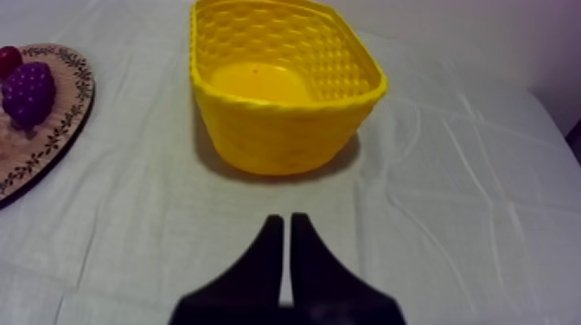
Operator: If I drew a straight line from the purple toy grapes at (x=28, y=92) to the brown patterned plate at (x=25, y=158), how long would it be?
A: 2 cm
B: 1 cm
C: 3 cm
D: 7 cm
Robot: D
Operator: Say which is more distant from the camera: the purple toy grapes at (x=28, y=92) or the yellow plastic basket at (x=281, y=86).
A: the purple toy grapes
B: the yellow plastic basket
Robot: B
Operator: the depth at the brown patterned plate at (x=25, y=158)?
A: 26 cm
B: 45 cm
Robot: A
